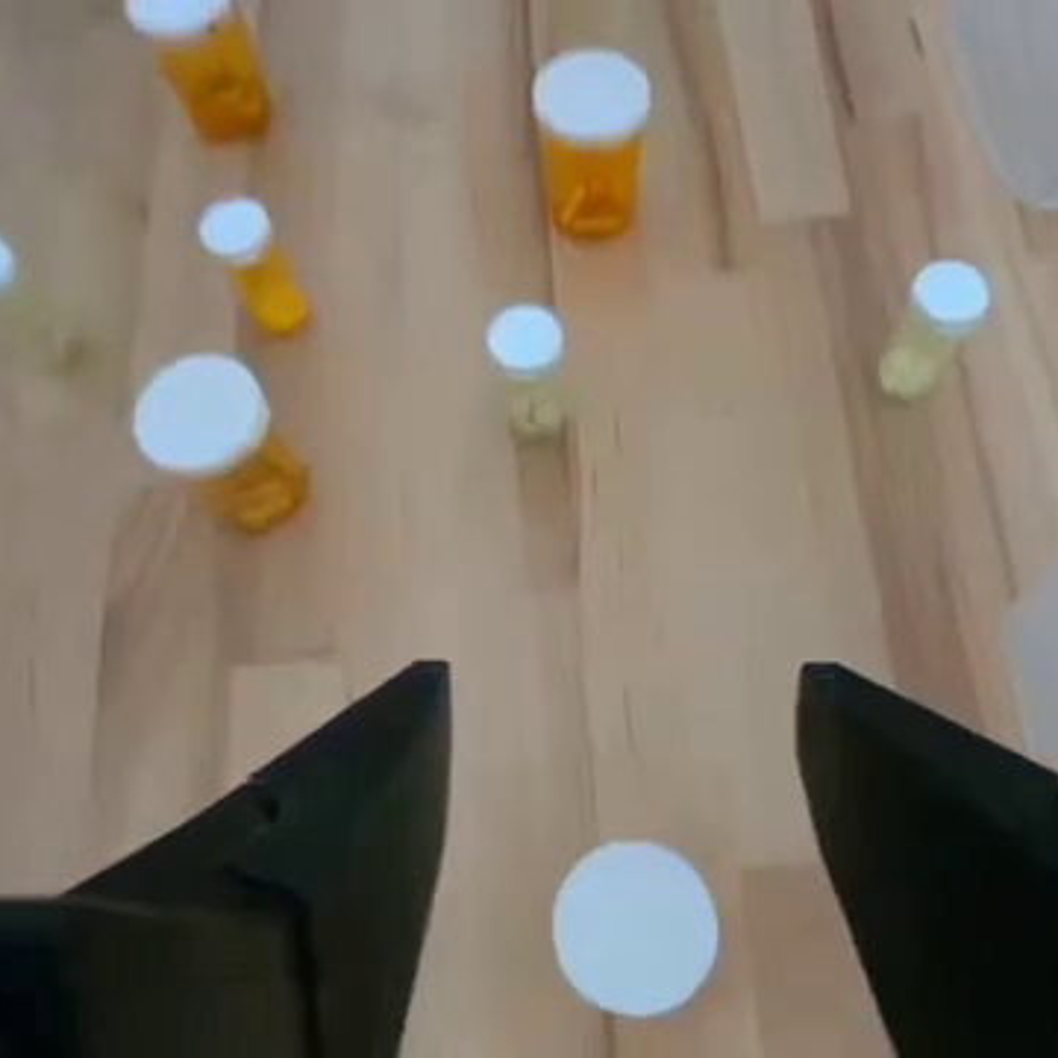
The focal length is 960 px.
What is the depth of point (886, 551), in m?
0.363
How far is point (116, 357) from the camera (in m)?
0.414
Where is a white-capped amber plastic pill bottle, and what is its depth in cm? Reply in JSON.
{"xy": [636, 924], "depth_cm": 26.0}
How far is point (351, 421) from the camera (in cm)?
39.6
